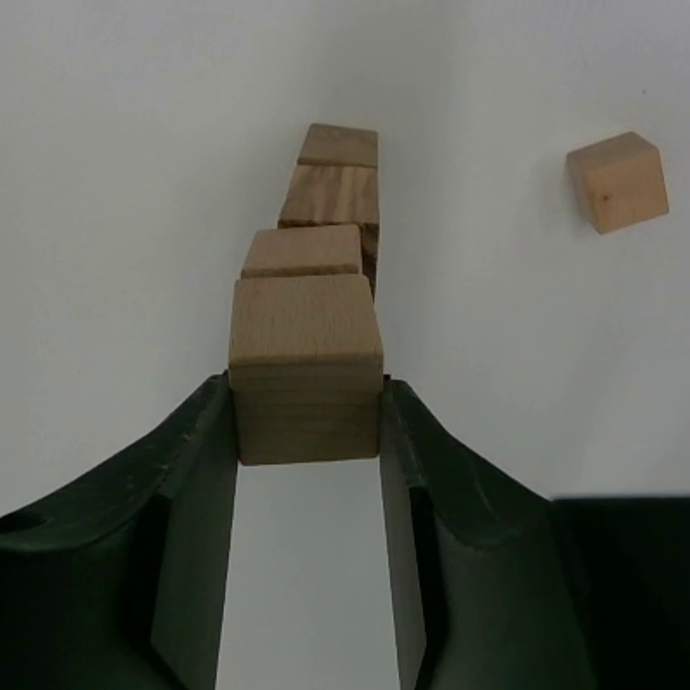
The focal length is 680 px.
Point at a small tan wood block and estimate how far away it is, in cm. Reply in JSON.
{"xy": [618, 170], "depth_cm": 27.3}
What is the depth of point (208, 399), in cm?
12.6
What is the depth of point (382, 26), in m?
0.280
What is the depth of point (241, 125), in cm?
30.0
